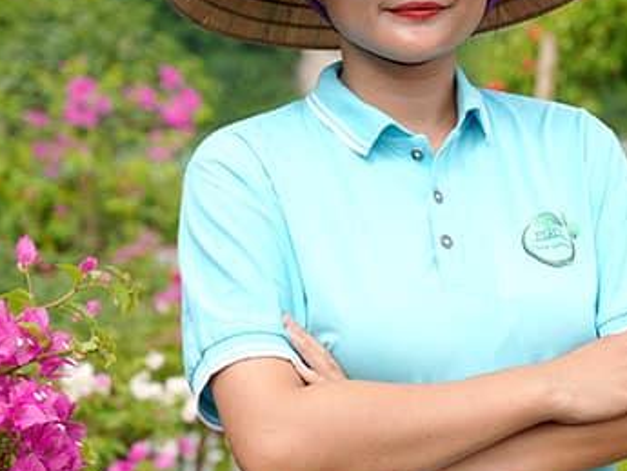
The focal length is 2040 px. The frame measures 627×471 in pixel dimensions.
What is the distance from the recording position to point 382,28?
83.0 inches

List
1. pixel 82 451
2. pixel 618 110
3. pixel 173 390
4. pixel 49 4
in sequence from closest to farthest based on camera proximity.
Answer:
pixel 82 451 → pixel 173 390 → pixel 49 4 → pixel 618 110

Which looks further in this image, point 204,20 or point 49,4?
point 49,4

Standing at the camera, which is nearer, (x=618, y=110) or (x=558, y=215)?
(x=558, y=215)

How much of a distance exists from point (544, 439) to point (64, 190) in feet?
23.8

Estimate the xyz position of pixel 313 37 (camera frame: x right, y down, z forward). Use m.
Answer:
(0.00, -0.24, 2.48)

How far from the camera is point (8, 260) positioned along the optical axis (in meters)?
8.01

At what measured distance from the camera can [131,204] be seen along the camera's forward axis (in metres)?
8.64

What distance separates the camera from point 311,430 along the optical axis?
1918mm

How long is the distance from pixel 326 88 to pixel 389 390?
0.40 meters

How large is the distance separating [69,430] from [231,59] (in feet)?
113

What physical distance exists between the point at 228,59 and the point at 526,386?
3468 centimetres

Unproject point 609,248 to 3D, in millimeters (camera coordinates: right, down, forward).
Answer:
(313, 14, 2146)

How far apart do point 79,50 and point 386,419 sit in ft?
36.8

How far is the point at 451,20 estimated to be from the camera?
2115 millimetres

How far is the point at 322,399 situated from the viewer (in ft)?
6.28

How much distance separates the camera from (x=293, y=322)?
6.65 feet

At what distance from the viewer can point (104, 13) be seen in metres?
13.2

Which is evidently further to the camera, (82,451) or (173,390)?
(173,390)

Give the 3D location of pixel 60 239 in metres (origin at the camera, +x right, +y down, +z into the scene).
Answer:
(-1.10, 0.01, 8.95)

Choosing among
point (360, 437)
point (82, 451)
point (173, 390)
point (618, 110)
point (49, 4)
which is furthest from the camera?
point (618, 110)

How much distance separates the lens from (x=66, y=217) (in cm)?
900

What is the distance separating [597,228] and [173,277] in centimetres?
463
